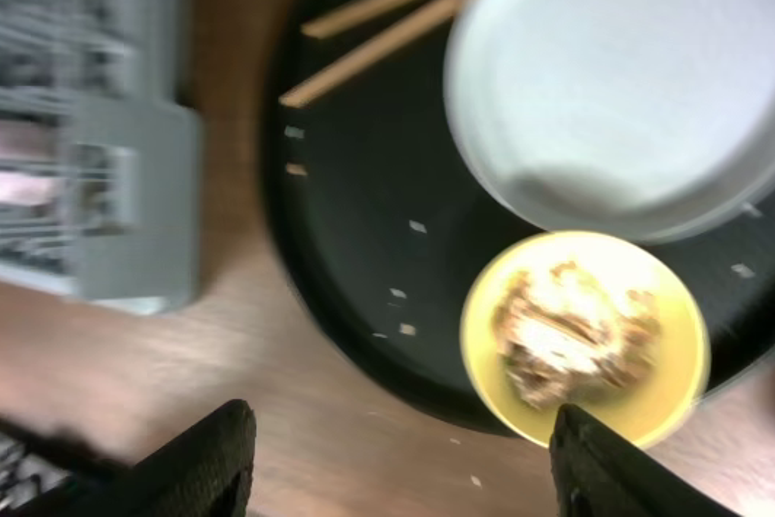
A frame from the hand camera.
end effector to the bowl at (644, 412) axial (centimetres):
12.6
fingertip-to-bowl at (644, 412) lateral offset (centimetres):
13.3 to the right
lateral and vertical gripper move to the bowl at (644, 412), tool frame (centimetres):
13.3 to the right / 11.4 down
